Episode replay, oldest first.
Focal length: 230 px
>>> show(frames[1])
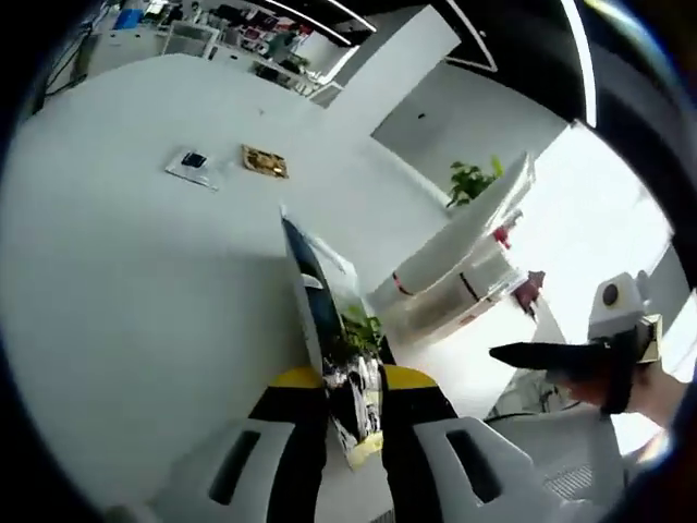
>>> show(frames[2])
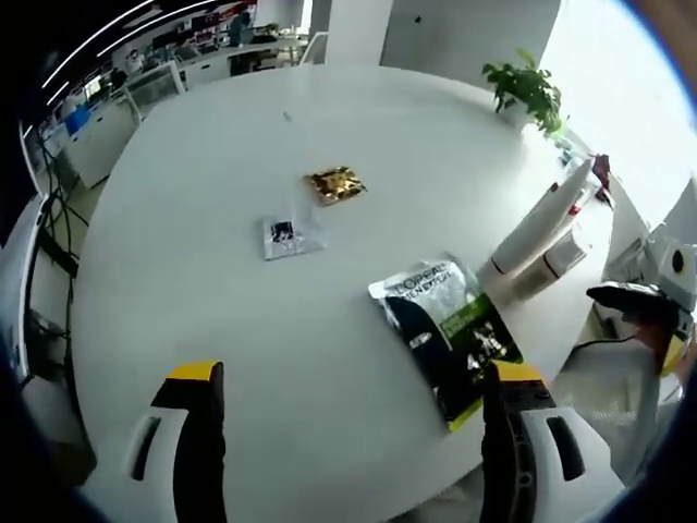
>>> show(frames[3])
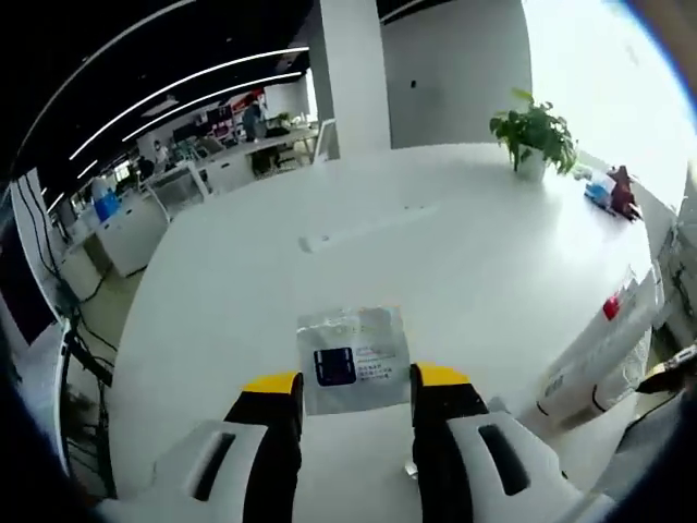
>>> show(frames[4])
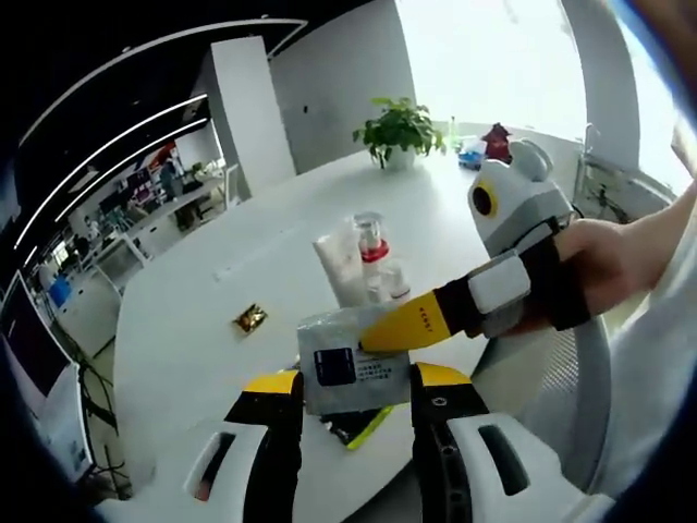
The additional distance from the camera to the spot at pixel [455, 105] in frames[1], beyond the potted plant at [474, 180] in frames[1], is 1.59 metres.
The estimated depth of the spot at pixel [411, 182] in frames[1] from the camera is 0.85 metres.
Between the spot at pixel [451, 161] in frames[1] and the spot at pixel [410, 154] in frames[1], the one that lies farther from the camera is the spot at pixel [410, 154] in frames[1].
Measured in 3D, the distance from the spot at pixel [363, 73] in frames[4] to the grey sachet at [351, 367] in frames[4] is 3.04 metres.
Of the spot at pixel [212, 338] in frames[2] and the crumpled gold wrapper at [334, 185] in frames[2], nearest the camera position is the spot at pixel [212, 338] in frames[2].
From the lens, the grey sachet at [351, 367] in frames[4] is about 0.11 metres away.
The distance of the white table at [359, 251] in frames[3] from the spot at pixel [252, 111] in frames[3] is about 4.24 metres.
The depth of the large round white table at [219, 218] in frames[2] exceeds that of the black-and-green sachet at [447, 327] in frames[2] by 0.04 metres.
